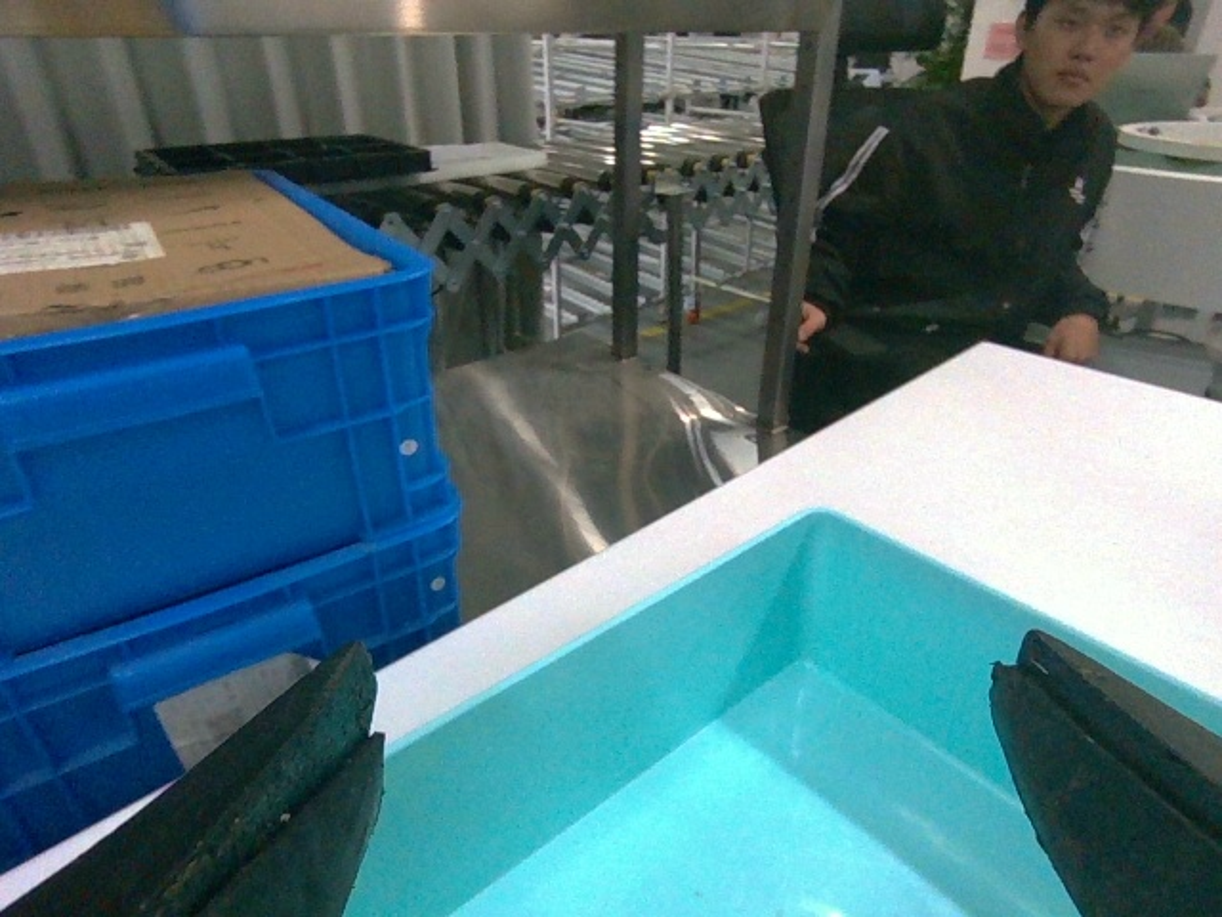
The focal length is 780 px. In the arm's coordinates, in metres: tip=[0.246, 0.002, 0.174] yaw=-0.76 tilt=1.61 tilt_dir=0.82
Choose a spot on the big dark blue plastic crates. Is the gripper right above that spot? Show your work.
Big dark blue plastic crates: at (212, 461)
Spot straight below the gripper: below the image
Offset right in the image ≈ -0.223 m
Offset up in the image ≈ 0.277 m
Image right, in the arm's axes = (cos(yaw), sin(yaw)) = (cos(-0.76), sin(-0.76)) = (0.725, -0.689)
Image up, in the arm's axes = (-sin(yaw), cos(yaw)) = (0.689, 0.725)
Move = offset right × image right + offset up × image up = -0.223 × (0.725, -0.689) + 0.277 × (0.689, 0.725) = (0.029, 0.354) m
Goal = tip + move = (0.246, 0.002) + (0.029, 0.354) = (0.275, 0.356) m
Distance to move = √(0.029² + 0.354²) = 0.355 m
Lined up (within 0.02 m)? 0.355 ≥ 0.02, so no
